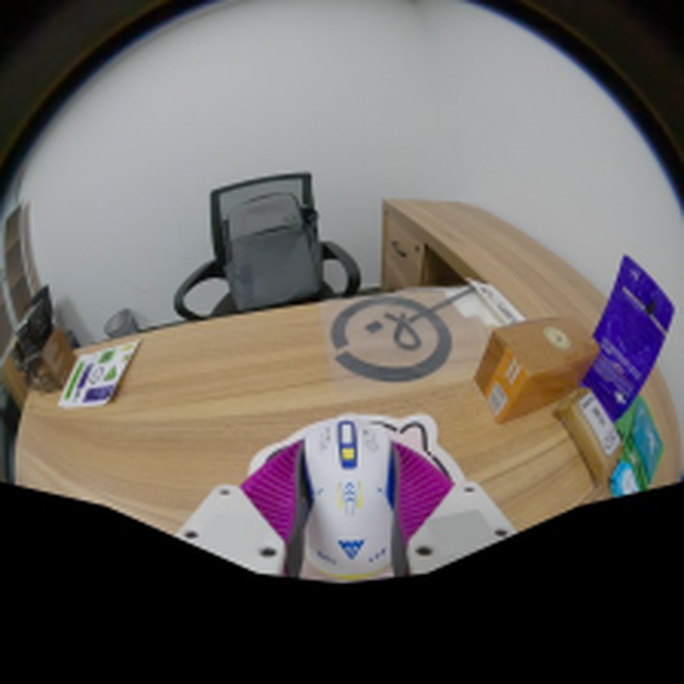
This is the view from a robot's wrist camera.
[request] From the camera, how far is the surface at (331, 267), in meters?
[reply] That's 1.520 meters.
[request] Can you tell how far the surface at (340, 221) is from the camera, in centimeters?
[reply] It's about 136.8 centimeters away.
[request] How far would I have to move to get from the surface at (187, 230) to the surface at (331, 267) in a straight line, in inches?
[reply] It comes to 34.6 inches.
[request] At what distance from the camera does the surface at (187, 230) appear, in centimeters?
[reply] About 122.7 centimeters.
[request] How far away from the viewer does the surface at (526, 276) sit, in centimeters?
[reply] The camera is 48.1 centimeters from the surface at (526, 276).
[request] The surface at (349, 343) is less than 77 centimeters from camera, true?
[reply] Yes.
